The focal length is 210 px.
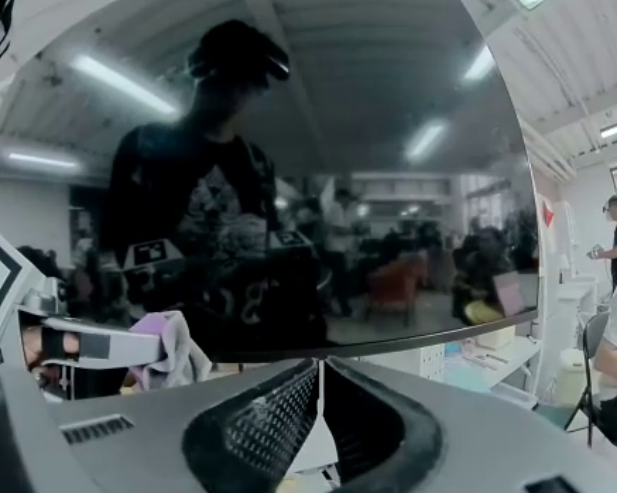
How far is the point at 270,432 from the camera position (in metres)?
0.068

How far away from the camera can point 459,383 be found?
27.41 inches

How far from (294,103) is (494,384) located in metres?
1.220

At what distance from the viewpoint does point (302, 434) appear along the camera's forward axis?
8.0 centimetres

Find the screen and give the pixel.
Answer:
[287, 143]

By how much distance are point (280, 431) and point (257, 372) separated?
2.7 centimetres

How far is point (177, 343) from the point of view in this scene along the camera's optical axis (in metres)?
0.162

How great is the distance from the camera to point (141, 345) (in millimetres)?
134

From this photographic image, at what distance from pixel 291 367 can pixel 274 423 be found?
0.084 ft

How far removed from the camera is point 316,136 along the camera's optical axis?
21.5cm

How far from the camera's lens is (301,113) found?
0.212m

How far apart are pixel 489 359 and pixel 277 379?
1.310m

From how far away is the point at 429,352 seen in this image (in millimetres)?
593

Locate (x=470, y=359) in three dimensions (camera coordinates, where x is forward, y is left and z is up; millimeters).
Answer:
(847, -831, -582)

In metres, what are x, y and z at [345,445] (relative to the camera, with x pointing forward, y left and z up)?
(0.074, -0.016, -0.090)
